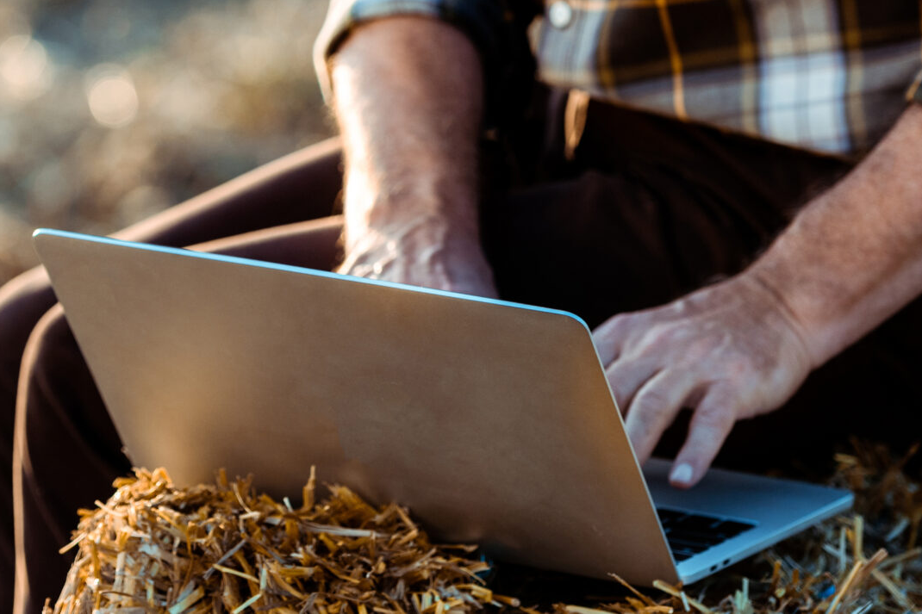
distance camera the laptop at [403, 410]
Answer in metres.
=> 0.991
